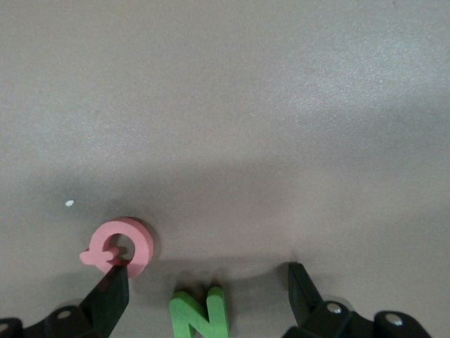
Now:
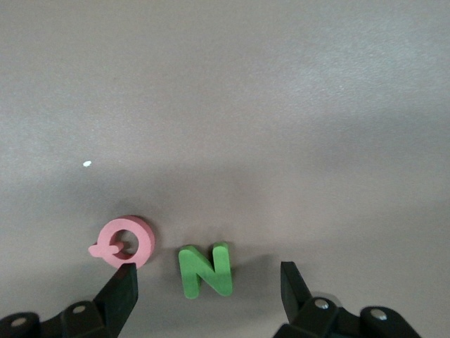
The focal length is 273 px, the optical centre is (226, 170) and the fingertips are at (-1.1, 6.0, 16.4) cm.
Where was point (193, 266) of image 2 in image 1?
[185, 316]
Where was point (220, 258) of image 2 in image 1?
[215, 307]
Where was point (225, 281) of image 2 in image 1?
[220, 330]
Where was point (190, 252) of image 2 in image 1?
[181, 301]
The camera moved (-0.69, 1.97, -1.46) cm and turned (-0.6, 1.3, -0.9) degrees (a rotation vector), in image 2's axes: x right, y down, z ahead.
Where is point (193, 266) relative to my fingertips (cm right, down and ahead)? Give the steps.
Same point in image 1: (185, 316)
Lens distortion: small
With the camera's turn undone = (185, 316) rotated by (0.6, -1.3, 0.9) degrees = (177, 312)
Shift in y = 312 - 266 = 46 px
Pixels from centre = 312 - 170 = 142 px
Depth = (focal length × move down - pixels from centre × move ahead) / shift = (273 × 1.97 - 142 × (-1.46)) / 46 = (537.81 - (-207.32)) / 46 = 745.13 / 46 = 16.2 cm
Right of the camera = (x - centre x) × depth / focal length = (193 - 226) × 16.2 / 273 = -2.0 cm
Down from the camera = (y - centre y) × depth / focal length = (266 - 170) × 16.2 / 273 = 5.7 cm
Offset = (right, down, depth) - fingertips = (-2.0, 5.7, 16.2) - (-1.1, 6.0, 16.4) = (-0.9, -0.3, -0.2) cm
Would closing now pinch that exact spot? yes
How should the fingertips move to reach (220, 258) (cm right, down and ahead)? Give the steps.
Same point in image 1: (215, 307)
Lens distortion: small
With the camera's turn undone = (215, 307) rotated by (0.6, -1.3, 0.9) degrees = (207, 303)
Shift in y = 303 - 258 = 45 px
Pixels from centre = 303 - 170 = 133 px
Depth = (focal length × move down - pixels from centre × move ahead) / shift = (273 × 1.97 - 133 × (-1.46)) / 45 = (537.81 - (-194.18)) / 45 = 731.99 / 45 = 16.3 cm
Right of the camera = (x - centre x) × depth / focal length = (220 - 226) × 16.3 / 273 = -0.4 cm
Down from the camera = (y - centre y) × depth / focal length = (258 - 170) × 16.3 / 273 = 5.3 cm
Offset = (right, down, depth) - fingertips = (-0.4, 5.3, 16.3) - (-1.1, 6.0, 16.4) = (0.7, -0.7, -0.1) cm
Would closing now pinch that exact spot? yes
